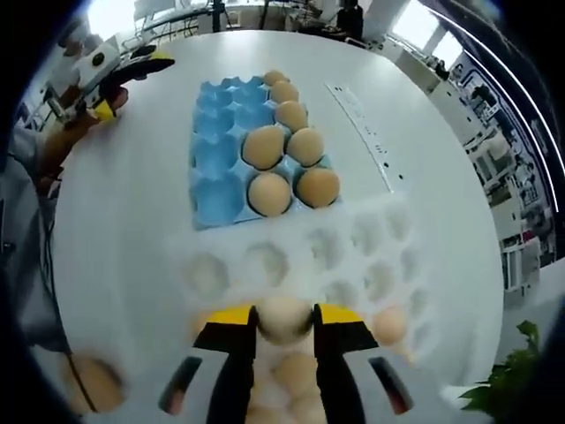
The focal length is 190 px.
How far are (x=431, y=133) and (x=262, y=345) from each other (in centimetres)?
61.0

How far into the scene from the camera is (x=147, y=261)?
6.15 inches

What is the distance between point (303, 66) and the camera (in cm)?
32.9

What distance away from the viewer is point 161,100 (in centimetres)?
22.6

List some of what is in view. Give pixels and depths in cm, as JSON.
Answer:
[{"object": "pale tan egg", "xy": [282, 320], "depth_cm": 9.5}]

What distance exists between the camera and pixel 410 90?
1.530 ft

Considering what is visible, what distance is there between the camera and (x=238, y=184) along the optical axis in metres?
0.171

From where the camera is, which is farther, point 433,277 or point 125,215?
point 433,277

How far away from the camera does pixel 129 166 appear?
18.1 centimetres

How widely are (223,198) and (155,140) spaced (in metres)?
0.158

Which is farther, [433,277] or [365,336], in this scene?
[433,277]

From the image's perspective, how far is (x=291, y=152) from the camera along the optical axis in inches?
7.37

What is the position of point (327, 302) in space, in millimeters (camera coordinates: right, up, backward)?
(39, -74, -153)

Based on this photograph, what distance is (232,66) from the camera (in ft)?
0.939

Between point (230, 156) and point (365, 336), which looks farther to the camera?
point (230, 156)

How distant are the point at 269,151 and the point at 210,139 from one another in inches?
2.90

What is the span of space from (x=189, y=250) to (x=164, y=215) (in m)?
0.068

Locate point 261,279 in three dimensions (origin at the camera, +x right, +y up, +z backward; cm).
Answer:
(-1.9, -5.0, -14.8)
